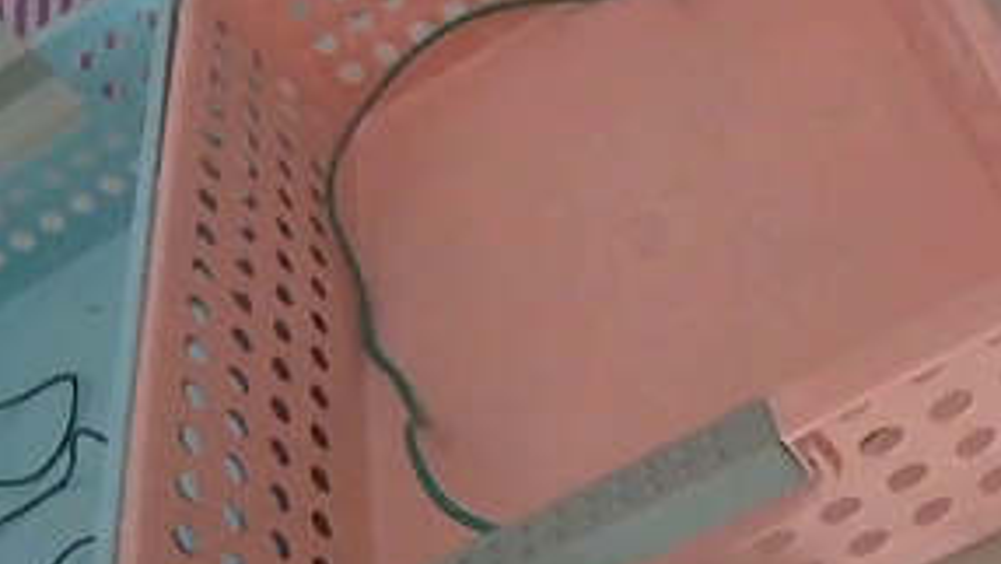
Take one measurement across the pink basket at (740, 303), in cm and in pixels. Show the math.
True size ≈ 21.0 cm
Opposite edges: (133, 455), (991, 25)
Size in pixels = √((991 - 133)² + (455 - 25)²) = 960 px
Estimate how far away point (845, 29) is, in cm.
41.2
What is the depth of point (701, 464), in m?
0.23
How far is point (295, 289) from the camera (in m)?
0.41
